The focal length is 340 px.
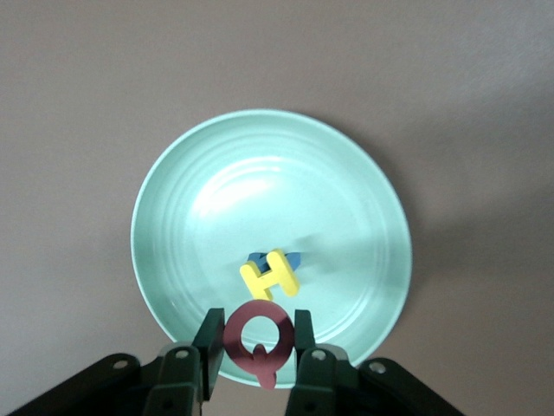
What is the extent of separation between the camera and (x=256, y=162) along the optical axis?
244 mm

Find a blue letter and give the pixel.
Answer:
[287,257]

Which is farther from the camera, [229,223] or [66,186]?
[66,186]

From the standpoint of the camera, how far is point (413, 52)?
0.703 ft

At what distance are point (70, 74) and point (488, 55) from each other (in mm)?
305

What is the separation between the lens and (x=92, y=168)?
28.0 centimetres

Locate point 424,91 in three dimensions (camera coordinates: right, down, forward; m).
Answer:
(0.094, -0.078, 0.217)

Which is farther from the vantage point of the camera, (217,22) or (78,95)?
(78,95)

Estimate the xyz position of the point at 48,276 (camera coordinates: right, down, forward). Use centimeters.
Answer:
(-21.5, 6.1, 31.0)

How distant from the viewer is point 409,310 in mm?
245

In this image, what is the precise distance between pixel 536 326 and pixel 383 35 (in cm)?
22.1

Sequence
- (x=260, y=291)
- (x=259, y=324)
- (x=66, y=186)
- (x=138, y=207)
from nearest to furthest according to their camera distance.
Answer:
1. (x=260, y=291)
2. (x=138, y=207)
3. (x=259, y=324)
4. (x=66, y=186)

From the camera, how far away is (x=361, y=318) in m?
0.241

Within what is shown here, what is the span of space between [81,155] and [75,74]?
65mm

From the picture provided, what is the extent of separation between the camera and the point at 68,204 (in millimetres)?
291

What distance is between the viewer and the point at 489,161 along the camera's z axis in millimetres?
216

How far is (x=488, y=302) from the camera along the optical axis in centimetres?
23.2

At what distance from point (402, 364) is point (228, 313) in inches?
5.49
